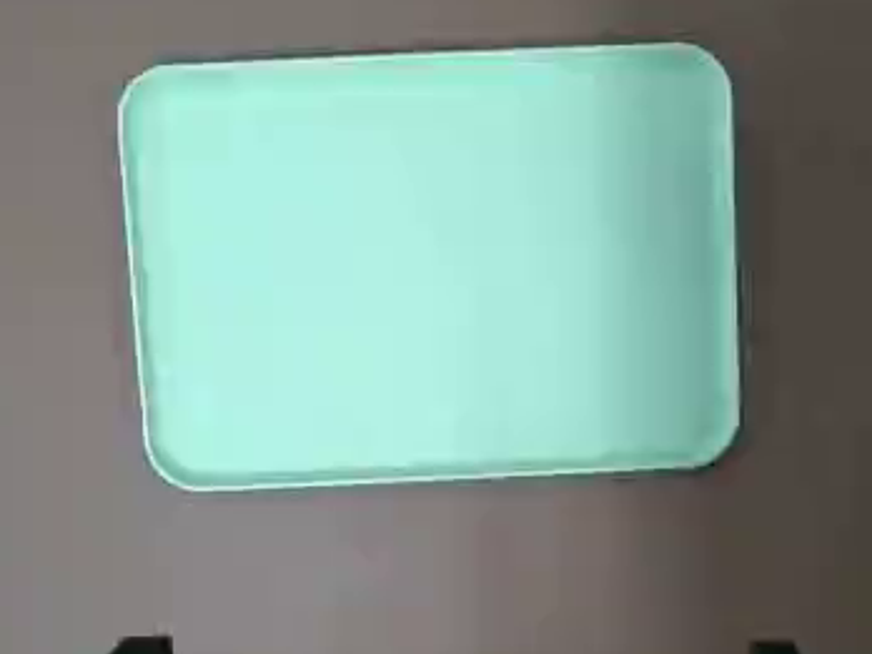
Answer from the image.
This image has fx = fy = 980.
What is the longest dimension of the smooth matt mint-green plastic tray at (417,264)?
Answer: It measures roughly 0.385 metres.
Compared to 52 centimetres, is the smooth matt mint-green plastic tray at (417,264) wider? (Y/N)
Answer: N
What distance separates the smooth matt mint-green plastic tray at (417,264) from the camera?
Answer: Roughly 0.625 metres.
